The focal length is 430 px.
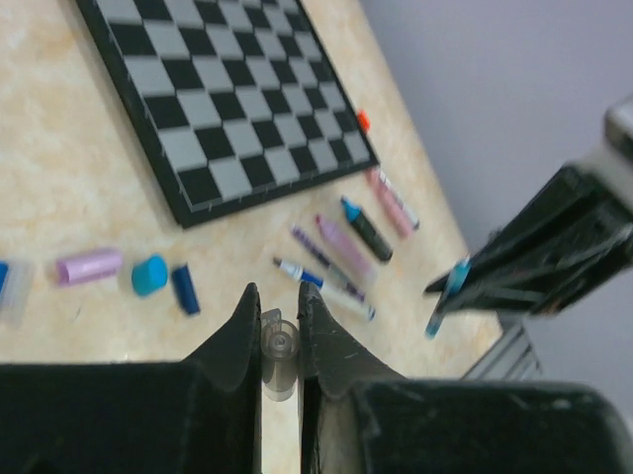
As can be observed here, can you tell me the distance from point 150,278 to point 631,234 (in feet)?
1.03

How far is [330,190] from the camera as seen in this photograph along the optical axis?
0.52 m

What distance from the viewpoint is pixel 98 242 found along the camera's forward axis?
0.31m

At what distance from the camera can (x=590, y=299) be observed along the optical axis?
0.68 m

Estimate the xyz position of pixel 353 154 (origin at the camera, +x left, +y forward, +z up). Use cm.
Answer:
(-4.5, 53.8, 10.3)

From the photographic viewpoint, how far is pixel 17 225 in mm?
272

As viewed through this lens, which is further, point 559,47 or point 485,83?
point 485,83

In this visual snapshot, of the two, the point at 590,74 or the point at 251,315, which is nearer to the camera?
the point at 251,315

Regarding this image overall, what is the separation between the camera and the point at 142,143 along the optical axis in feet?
1.12

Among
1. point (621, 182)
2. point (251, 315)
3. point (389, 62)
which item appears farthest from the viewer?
point (389, 62)

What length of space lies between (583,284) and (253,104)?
33.1cm

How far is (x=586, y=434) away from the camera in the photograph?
0.107 ft

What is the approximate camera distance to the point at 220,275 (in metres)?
0.37

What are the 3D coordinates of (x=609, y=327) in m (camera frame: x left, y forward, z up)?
(-0.440, 0.671, -0.136)

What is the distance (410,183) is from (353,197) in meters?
0.15

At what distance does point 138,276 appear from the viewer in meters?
0.31

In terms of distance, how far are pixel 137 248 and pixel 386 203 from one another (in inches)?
13.64

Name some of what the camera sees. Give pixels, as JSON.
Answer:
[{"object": "clear cap", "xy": [278, 348]}]
